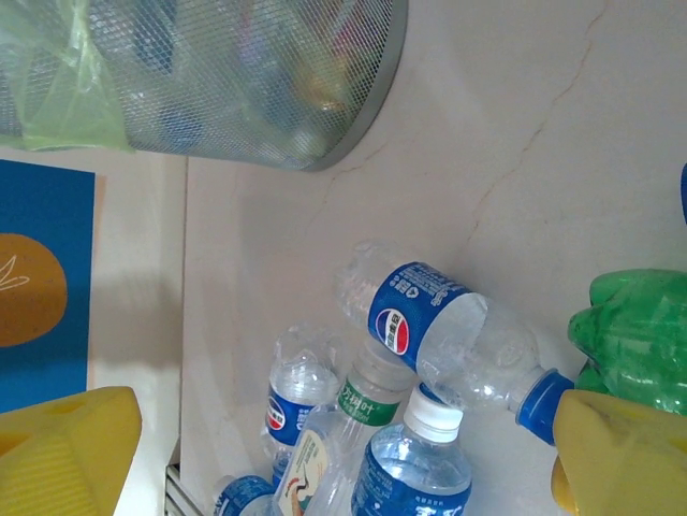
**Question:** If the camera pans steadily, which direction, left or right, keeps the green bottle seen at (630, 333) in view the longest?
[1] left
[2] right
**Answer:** [2] right

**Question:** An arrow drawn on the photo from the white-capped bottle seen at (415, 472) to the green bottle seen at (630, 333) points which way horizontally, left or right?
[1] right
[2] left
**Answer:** [1] right

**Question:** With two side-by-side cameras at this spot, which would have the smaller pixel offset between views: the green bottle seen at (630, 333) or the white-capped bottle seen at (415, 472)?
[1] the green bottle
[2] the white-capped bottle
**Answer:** [2] the white-capped bottle

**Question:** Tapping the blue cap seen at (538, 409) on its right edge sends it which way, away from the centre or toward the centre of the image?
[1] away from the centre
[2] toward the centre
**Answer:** [2] toward the centre

